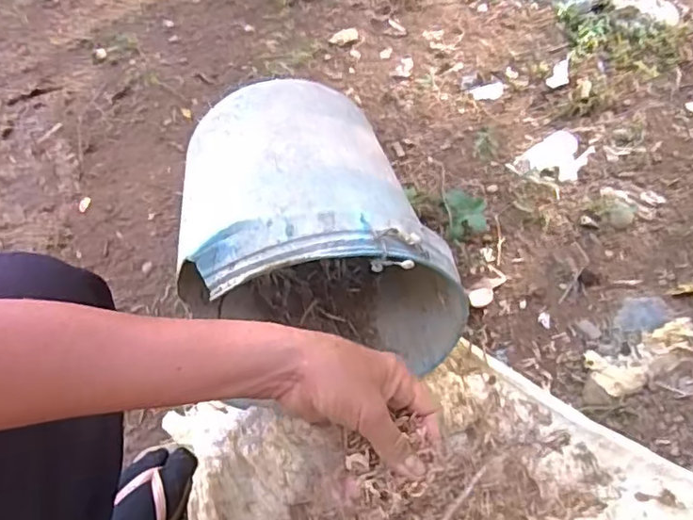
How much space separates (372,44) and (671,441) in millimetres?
834

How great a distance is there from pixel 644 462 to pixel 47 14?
144.1 centimetres

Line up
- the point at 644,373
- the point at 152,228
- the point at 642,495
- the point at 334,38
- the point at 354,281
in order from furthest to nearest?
the point at 334,38, the point at 152,228, the point at 354,281, the point at 644,373, the point at 642,495

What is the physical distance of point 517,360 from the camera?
2.544ft

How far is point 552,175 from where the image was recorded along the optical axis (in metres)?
0.93

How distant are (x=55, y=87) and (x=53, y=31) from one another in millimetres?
201

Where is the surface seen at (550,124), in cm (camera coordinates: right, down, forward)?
(32.5, -21.6, 99.8)

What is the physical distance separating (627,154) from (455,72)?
325 millimetres

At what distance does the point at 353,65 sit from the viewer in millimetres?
1142

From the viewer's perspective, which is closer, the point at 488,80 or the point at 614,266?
the point at 614,266

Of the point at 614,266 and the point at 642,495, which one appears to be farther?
the point at 614,266

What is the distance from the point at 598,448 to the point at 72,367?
58.2 centimetres

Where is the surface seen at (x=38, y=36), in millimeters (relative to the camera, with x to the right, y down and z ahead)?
(-684, -496, 1312)

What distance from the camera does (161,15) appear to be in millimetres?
1321

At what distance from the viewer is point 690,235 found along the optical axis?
2.780 ft

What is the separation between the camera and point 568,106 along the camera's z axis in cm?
100.2

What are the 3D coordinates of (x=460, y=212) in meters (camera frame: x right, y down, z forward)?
(0.155, -0.065, 0.843)

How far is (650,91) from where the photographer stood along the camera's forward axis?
3.267 ft

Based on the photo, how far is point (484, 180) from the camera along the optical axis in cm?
94.0

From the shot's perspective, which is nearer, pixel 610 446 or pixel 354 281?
pixel 610 446

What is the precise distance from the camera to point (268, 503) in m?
0.71

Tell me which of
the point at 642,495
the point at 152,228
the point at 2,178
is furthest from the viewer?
the point at 2,178

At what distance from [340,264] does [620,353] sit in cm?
36.0
